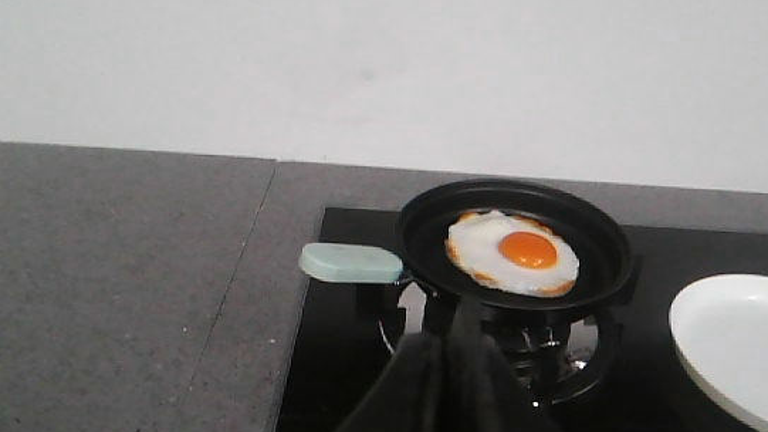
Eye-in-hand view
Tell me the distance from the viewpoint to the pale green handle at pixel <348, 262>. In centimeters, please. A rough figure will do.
~39 cm
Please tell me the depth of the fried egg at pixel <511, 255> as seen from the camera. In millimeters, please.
~477 mm
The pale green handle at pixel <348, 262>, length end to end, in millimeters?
~63 mm
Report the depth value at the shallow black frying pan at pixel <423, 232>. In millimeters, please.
~496 mm
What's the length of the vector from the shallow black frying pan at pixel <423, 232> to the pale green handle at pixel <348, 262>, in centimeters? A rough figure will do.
~11 cm
